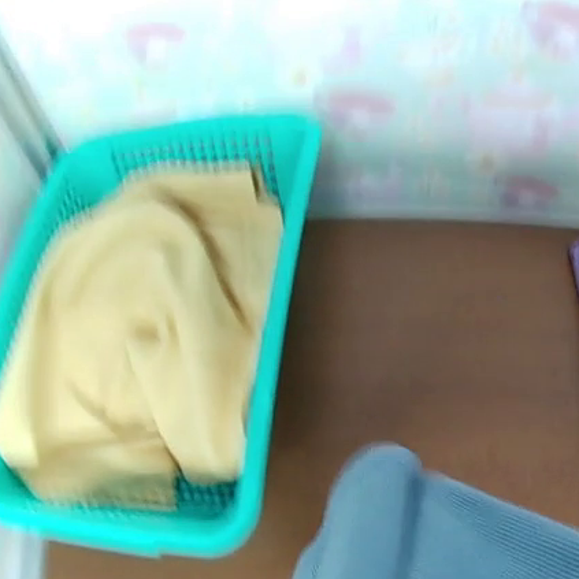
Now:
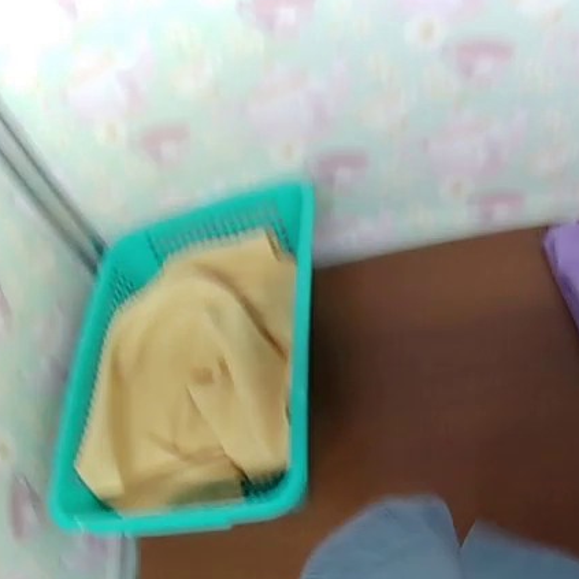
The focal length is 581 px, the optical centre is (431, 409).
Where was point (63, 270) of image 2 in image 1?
[6, 171]
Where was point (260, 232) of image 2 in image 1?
[244, 163]
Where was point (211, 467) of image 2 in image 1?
[142, 447]
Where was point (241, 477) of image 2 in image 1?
[176, 471]
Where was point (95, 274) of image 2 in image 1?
[42, 181]
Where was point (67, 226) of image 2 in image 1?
[18, 118]
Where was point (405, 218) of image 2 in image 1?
[418, 182]
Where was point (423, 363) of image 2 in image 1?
[409, 365]
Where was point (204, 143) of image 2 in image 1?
[202, 47]
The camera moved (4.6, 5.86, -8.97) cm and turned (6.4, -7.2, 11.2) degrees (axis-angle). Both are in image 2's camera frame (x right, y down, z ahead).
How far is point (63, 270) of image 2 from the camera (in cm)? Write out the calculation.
Same point in image 1: (6, 171)
Lens distortion: too large to triangulate
Depth by eye ≈ 52.1 cm
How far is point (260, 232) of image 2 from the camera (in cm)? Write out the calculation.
Same point in image 1: (244, 163)
Lens distortion: too large to triangulate
Depth by eye ≈ 57.2 cm
